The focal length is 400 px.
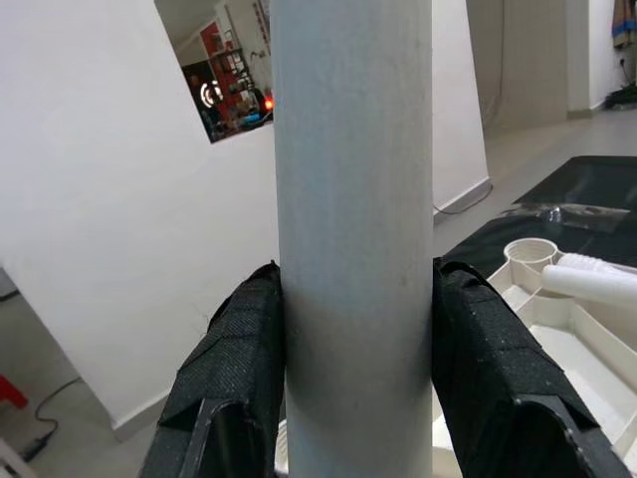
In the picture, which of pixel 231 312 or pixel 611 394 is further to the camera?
pixel 611 394

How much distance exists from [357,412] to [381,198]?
0.04 metres

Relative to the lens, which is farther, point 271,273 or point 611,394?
point 611,394

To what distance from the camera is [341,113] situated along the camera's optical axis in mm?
73

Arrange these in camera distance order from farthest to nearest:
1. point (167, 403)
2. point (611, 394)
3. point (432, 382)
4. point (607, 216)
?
point (607, 216) > point (611, 394) > point (432, 382) > point (167, 403)

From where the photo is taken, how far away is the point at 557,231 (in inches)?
22.35

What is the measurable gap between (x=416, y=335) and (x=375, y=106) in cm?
4.6

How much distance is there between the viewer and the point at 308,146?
0.251ft

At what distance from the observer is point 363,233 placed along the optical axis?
0.250 ft

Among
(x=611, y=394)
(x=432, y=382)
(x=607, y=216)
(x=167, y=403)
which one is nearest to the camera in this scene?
(x=167, y=403)

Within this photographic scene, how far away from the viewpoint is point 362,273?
0.256 ft

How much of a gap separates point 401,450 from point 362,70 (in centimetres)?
7.9

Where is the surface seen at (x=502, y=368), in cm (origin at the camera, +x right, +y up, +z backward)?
(2.8, -2.1, -6.1)

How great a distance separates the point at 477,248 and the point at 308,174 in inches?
24.04

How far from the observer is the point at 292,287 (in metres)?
0.09

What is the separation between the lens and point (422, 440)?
0.09m

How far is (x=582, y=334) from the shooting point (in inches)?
16.10

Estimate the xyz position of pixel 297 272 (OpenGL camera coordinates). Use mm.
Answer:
(-5, -8, -83)

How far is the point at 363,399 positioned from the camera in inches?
3.28

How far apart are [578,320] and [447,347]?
421 millimetres

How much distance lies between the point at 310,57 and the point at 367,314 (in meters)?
0.05

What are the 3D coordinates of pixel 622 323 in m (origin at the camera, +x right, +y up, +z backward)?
(0.311, -0.091, -0.414)

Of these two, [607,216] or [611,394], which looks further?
[607,216]
